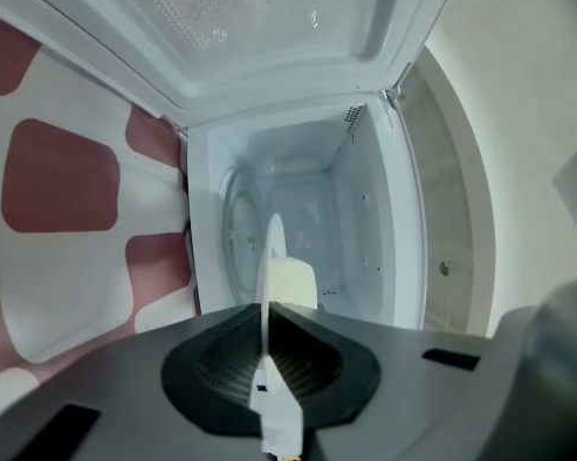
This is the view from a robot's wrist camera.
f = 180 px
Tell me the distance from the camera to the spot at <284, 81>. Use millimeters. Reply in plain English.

123 millimetres or so.

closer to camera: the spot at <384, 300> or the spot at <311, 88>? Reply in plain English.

The spot at <311, 88> is closer to the camera.

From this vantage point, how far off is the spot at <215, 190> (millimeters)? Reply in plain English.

It's roughly 177 millimetres from the lens.

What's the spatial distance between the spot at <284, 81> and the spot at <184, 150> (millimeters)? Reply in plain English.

My estimate is 145 millimetres.

